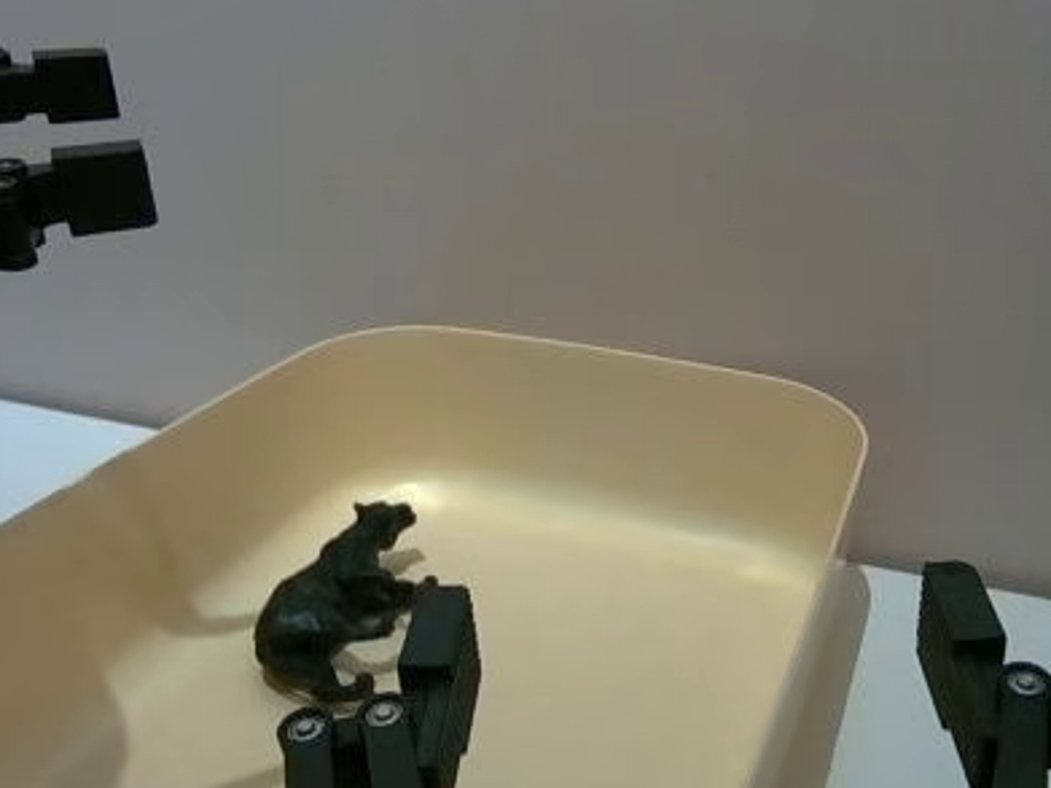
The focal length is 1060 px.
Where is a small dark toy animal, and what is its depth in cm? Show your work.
Pixel: (342, 606)
Opposite edges: (295, 696), (385, 503)
Apparent span = √((385 - 295)² + (696 - 503)²) = 213 px
Real span ≈ 8.3 cm
Distance from the camera = focal length · real span / apparent span = 1060 · 8.3 / 213 = 41.3 cm
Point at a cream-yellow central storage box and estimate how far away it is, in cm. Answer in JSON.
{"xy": [624, 359], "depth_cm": 44.6}
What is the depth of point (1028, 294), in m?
0.40
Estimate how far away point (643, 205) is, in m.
0.43
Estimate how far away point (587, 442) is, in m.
0.46
